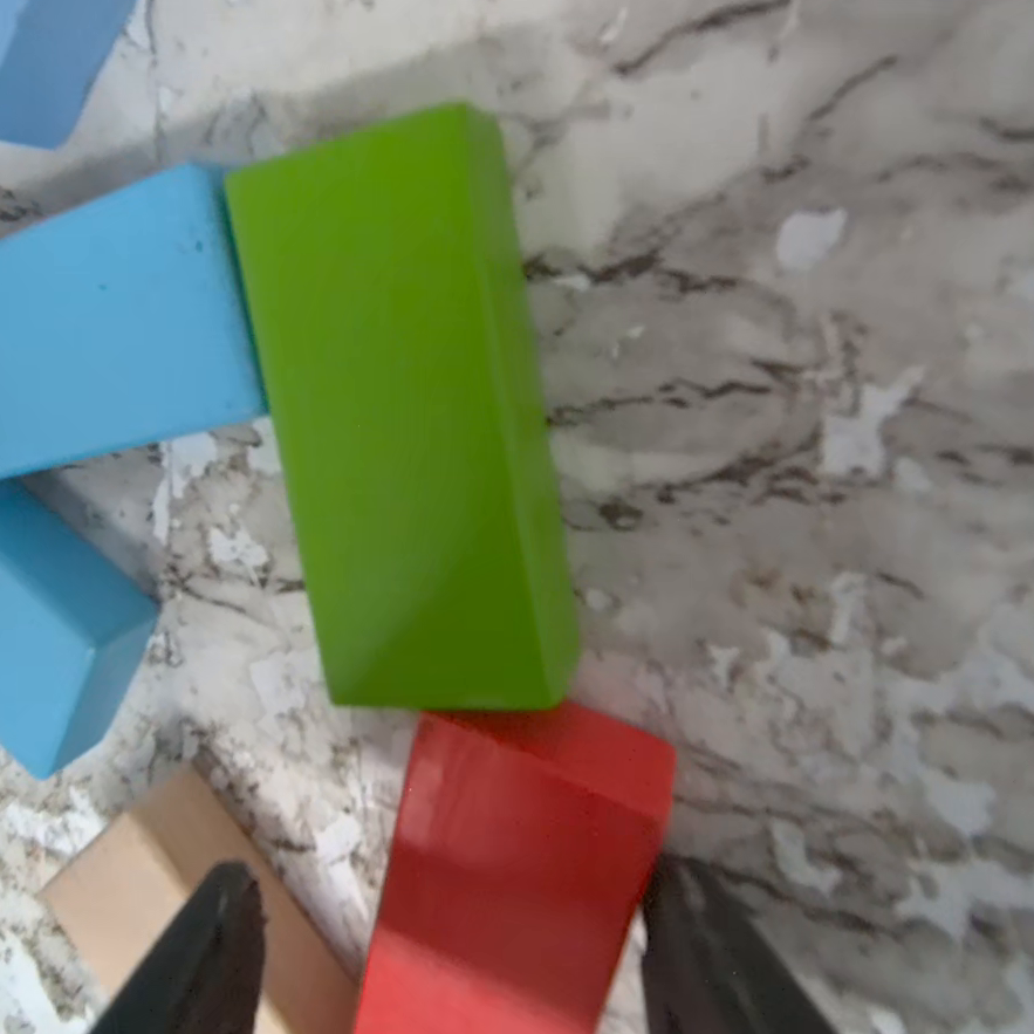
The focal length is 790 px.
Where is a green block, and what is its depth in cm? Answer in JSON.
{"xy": [377, 247], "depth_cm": 8.2}
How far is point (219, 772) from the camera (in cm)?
12.6
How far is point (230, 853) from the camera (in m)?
0.122
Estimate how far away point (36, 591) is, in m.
0.113
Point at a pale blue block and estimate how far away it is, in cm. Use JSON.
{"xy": [81, 344], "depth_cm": 10.1}
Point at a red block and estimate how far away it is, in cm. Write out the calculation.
Location: (534, 813)
Edges: (381, 904), (617, 963)
Span in the image = sqrt((617 - 381)**2 + (963 - 904)**2) = 243 px
Physical span ~ 2.9 cm
Distance from the camera = focal length * physical span / span in the image = 790 * 2.9 / 243 = 9.4 cm
